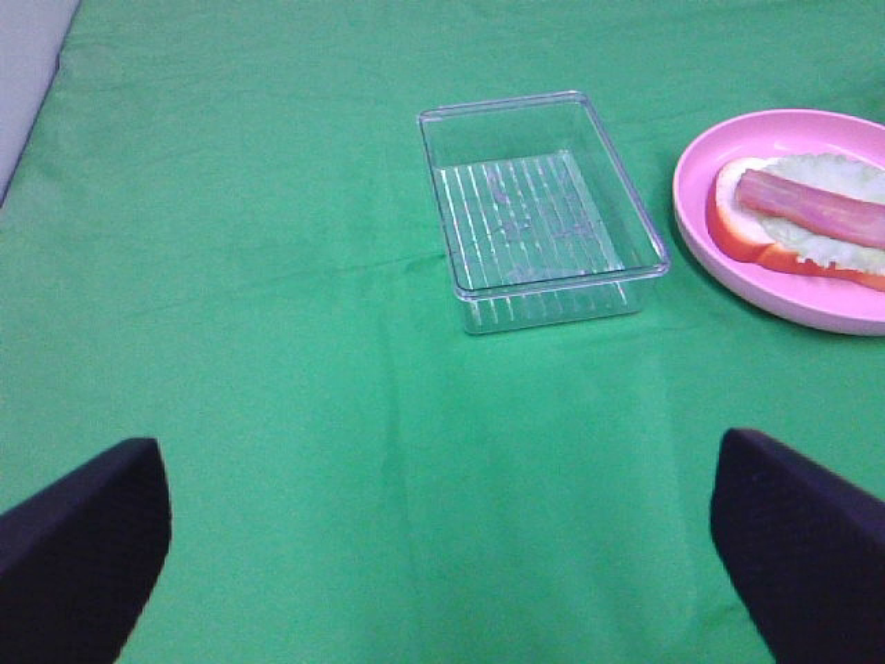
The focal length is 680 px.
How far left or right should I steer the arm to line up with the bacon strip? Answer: right by 27.1 cm
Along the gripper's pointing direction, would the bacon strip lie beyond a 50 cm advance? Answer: no
